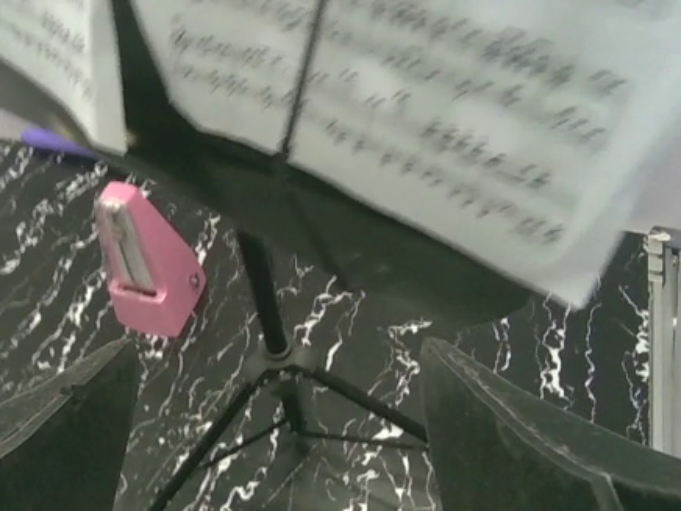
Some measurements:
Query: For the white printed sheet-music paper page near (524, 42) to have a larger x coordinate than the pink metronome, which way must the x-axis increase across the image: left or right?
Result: Right.
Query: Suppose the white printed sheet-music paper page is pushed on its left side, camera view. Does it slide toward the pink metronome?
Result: No.
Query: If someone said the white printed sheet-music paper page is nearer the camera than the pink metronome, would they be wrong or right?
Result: Right.
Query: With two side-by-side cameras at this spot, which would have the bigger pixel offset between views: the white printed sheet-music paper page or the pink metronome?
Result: The white printed sheet-music paper page.
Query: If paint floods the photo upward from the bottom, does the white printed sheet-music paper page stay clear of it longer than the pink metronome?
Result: Yes.
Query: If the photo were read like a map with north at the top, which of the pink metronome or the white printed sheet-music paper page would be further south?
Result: The pink metronome.
